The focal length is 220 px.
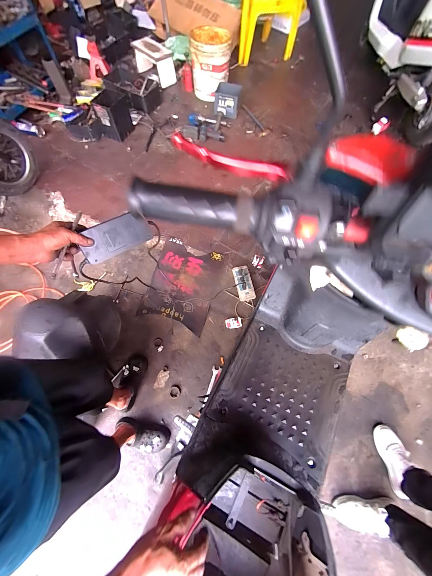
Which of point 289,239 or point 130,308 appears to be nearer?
point 289,239

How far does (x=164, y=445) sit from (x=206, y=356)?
0.417 m

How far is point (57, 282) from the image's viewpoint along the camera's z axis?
49.59 inches

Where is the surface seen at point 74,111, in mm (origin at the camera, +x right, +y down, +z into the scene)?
(-1103, -1372, 1718)

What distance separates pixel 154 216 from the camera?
0.660ft

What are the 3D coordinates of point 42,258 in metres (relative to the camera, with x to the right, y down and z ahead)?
(-0.348, -0.059, 0.444)

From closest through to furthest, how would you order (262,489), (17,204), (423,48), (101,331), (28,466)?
(28,466), (262,489), (101,331), (17,204), (423,48)

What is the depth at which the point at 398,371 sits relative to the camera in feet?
3.663

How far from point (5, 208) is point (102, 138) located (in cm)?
82.1

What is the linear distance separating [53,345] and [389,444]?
142.0cm

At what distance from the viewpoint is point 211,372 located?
1106 mm

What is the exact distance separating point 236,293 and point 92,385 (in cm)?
76.8

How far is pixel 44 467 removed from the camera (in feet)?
1.347

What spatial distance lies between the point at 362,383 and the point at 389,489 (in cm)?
41.1

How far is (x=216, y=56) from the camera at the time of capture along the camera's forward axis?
1.635 meters

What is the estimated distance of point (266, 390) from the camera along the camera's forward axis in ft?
2.412

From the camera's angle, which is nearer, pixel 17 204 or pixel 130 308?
pixel 130 308

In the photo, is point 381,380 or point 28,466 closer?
point 28,466

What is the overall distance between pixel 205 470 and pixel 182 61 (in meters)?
2.715

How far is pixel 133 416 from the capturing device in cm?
100.1

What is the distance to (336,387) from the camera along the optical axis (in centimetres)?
74.4

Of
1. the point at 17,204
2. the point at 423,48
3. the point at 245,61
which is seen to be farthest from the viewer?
the point at 245,61

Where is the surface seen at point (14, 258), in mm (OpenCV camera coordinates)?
(-368, -55, 405)
